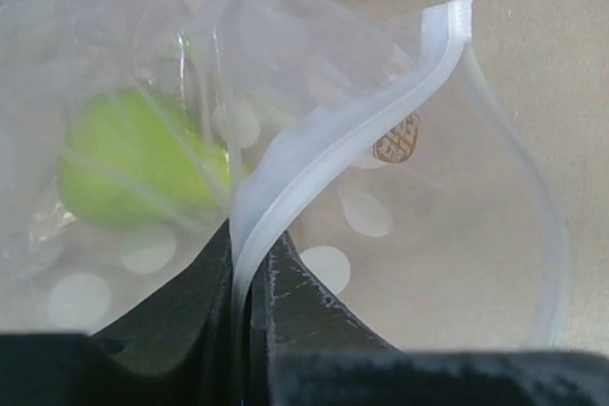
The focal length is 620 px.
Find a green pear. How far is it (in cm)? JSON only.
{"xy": [142, 163], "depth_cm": 32.5}
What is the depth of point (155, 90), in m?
0.336
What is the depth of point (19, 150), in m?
0.332
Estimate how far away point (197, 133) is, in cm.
32.9
